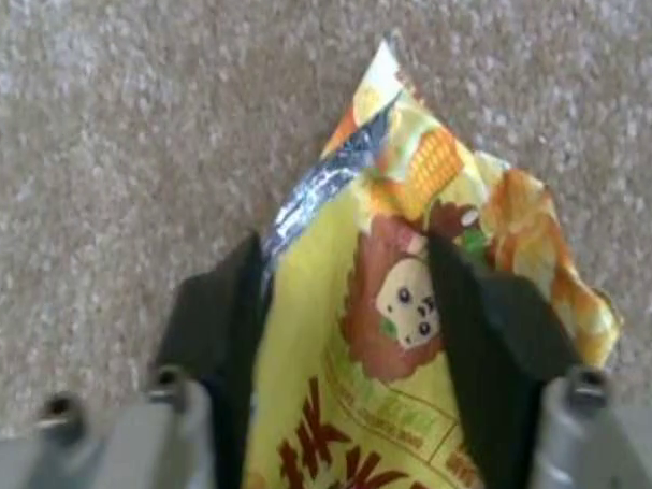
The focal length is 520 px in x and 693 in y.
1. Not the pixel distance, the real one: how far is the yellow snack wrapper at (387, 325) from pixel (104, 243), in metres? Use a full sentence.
The Euclidean distance from the yellow snack wrapper at (387, 325) to pixel (104, 243) measures 0.087m.
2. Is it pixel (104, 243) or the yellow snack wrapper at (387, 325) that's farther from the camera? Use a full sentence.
Comparing how far pixel (104, 243) and the yellow snack wrapper at (387, 325) are from the camera, the farther is pixel (104, 243).
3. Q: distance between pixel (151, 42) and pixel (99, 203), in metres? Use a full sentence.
The 3D distance between pixel (151, 42) and pixel (99, 203) comes to 0.041m.
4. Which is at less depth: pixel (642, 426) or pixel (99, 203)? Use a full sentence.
Between pixel (642, 426) and pixel (99, 203), the one more in the foreground is pixel (642, 426).
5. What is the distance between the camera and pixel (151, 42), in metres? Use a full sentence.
Looking through the camera, pixel (151, 42) is about 0.161m away.
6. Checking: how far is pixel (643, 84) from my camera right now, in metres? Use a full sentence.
Pixel (643, 84) appears at a camera distance of 0.144m.
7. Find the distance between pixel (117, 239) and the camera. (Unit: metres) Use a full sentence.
The camera sees pixel (117, 239) at a depth of 0.154m.
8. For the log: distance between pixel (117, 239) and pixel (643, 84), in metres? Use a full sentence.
The 3D distance between pixel (117, 239) and pixel (643, 84) comes to 0.152m.
